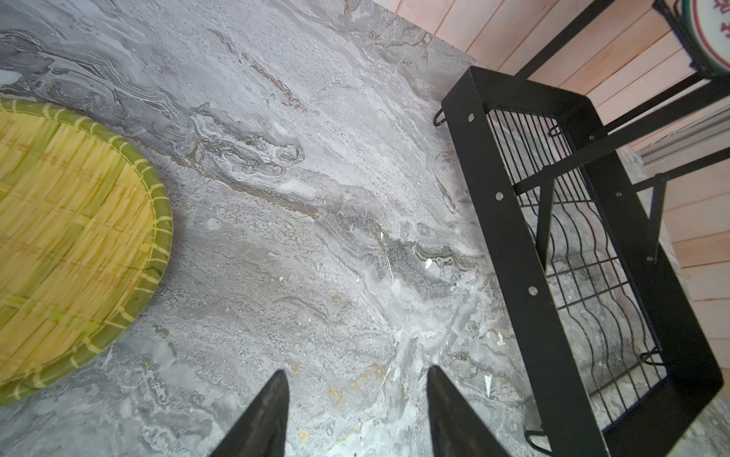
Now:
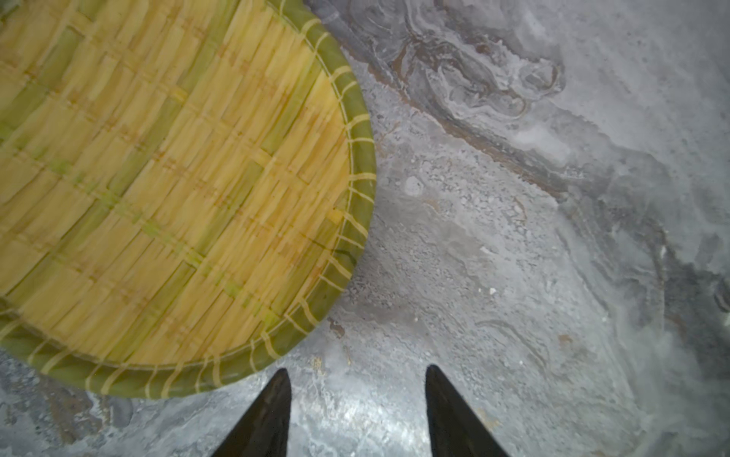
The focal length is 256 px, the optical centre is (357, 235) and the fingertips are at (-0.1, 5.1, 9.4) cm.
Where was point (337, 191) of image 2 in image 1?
[145, 232]
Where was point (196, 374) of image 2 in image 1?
[15, 385]
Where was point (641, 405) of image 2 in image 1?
[392, 326]
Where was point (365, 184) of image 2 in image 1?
[163, 223]
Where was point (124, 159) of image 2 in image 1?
out of view
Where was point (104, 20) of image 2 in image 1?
out of view
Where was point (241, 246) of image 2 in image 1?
[64, 284]
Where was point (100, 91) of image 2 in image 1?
out of view
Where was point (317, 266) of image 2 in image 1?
[132, 282]
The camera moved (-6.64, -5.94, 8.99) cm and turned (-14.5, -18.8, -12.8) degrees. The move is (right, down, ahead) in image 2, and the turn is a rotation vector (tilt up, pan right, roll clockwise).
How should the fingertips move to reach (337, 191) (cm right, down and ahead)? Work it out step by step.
Match in image 1: (145, 232)
Lens distortion: small
Corrected for the turn = (145, 232) rotated by (14.5, 18.8, 12.8) degrees = (264, 139)
Shift in x = 264 - 337 = -73 px
Pixels from centre = 264 - 357 = -93 px
Depth = (focal length * move right - pixels from centre * move ahead) / shift = (256 * (-6.64) - (-93) * 8.99) / (-73) = (-1699.84 - (-836.07)) / (-73) = -863.77 / (-73) = 11.8 cm
Right of the camera: about -1.0 cm
Down from the camera: about -1.9 cm
Offset = (right, down, depth) - fingertips = (-1.0, -1.9, 11.8) - (-0.1, 5.1, 9.4) = (-0.9, -7.0, 2.4) cm
If I closed now, would that point be between the fingertips? no
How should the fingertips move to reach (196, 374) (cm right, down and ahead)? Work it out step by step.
Match in image 1: (15, 385)
Lens distortion: small
Corrected for the turn = (15, 385) rotated by (14.5, 18.8, 12.8) degrees = (184, 236)
Shift in y = 236 - 374 = -138 px
Pixels from centre = 236 - 235 = 1 px
Depth = (focal length * move down - pixels from centre * move ahead) / shift = (256 * (-5.94) - 1 * 8.99) / (-138) = (-1520.64 - 8.99) / (-138) = -1529.63 / (-138) = 11.1 cm
Right of the camera: about -7.0 cm
Down from the camera: about 5.6 cm
Offset = (right, down, depth) - fingertips = (-7.0, 5.6, 11.1) - (-0.1, 5.1, 9.4) = (-6.9, 0.5, 1.7) cm
If I closed now, would that point be between the fingertips? no
